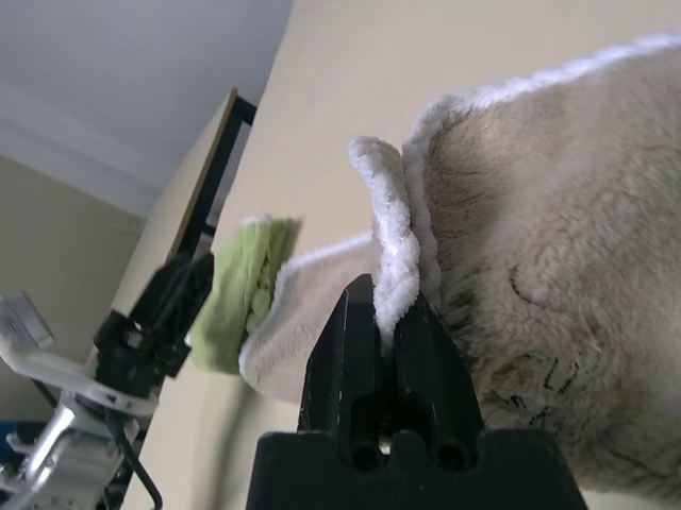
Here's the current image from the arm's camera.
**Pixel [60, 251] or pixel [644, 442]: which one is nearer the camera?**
pixel [644, 442]

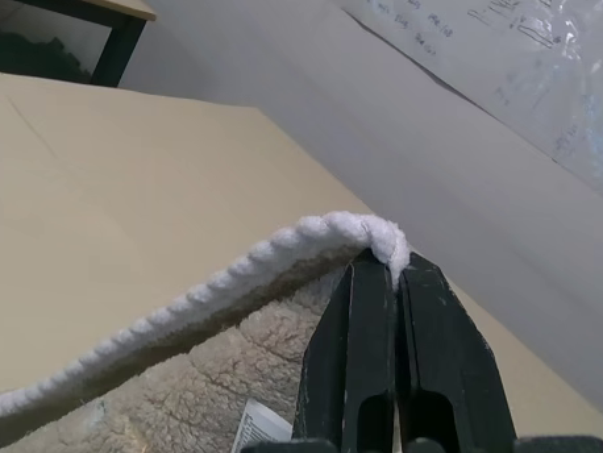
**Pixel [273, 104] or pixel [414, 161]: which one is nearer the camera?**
pixel [414, 161]

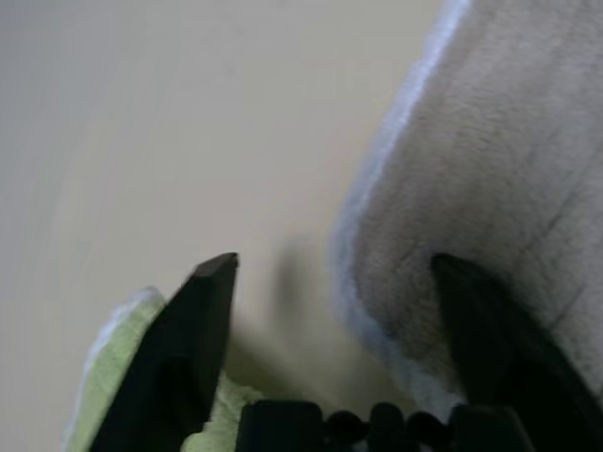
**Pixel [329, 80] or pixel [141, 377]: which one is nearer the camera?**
pixel [141, 377]

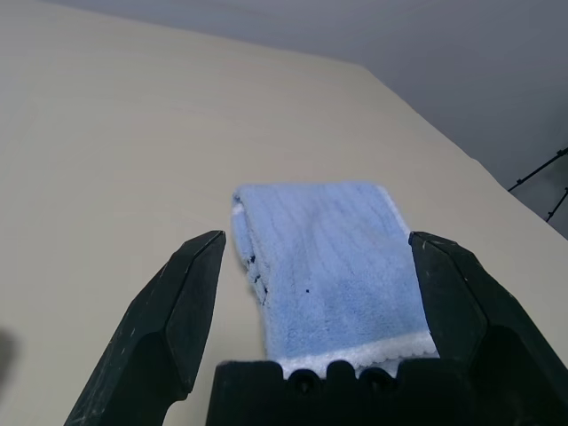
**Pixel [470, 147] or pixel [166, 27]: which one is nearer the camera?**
pixel [166, 27]

